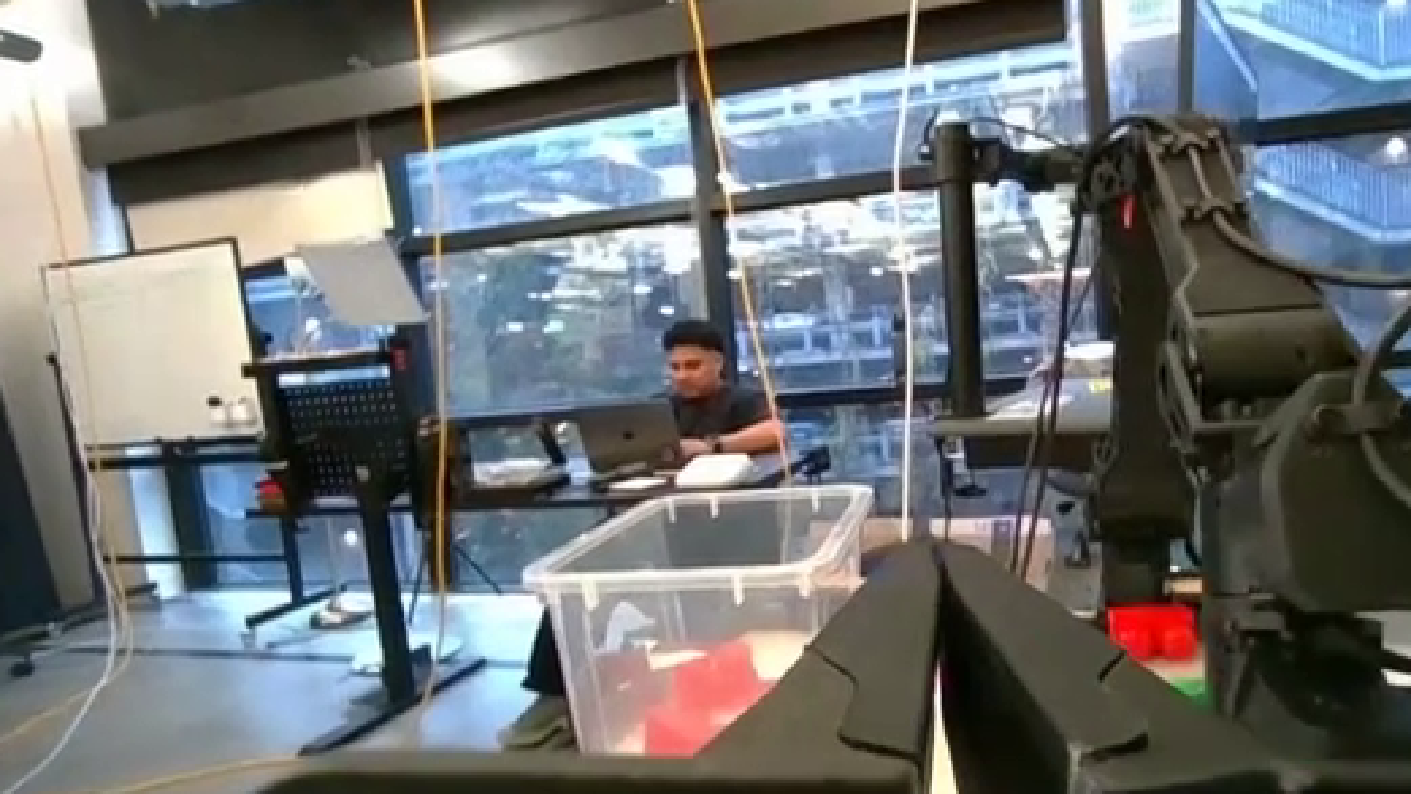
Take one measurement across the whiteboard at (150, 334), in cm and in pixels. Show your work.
Physical size ≈ 70.9 cm
Edge pixels: (139, 252), (166, 440)
Apparent size = √((166 − 139)² + (440 − 252)²) = 190 px
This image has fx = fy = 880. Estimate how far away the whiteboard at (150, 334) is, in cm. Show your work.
Distance = focal length × physical size ÷ apparent size = 880 × 70.9 ÷ 190 = 328.4 cm
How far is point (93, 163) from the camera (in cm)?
366.1
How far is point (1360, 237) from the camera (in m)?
2.97
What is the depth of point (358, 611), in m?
3.54
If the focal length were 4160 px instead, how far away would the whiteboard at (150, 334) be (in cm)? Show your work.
Distance = focal length × physical size ÷ apparent size = 4160 × 70.9 ÷ 190 = 1552.3 cm
